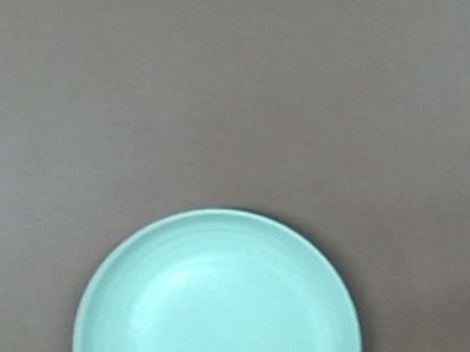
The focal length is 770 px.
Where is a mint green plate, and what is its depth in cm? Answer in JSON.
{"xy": [218, 333], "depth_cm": 55.5}
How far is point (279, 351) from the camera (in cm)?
55.5
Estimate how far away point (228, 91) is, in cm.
53.9
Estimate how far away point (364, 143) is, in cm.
54.3
